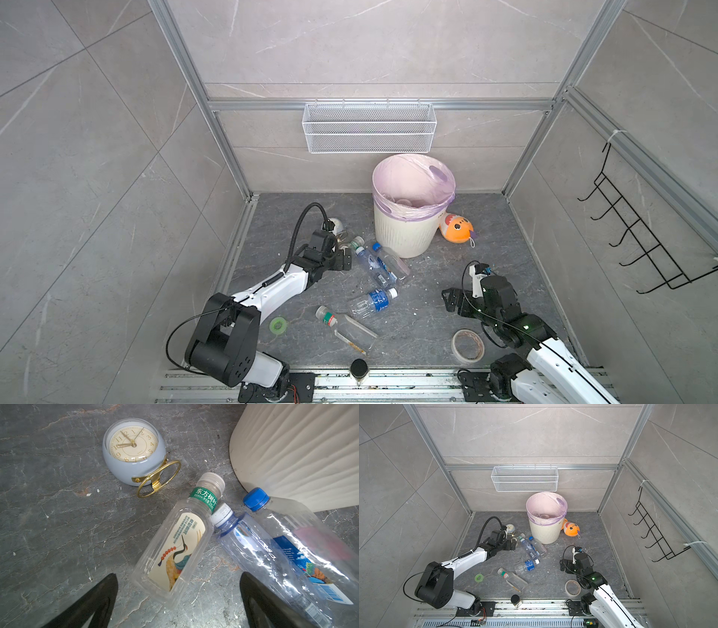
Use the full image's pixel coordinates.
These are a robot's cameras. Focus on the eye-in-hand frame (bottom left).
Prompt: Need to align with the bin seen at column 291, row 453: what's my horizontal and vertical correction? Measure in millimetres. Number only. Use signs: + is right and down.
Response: +130, -78

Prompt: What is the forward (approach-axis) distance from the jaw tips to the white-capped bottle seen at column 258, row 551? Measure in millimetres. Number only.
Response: 53

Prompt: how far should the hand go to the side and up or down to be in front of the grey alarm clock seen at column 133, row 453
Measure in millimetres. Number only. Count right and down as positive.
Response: -57, -76

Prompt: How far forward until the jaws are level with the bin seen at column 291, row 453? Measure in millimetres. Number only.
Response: 92

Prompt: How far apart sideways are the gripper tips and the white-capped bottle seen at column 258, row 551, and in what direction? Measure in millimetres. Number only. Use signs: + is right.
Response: +97

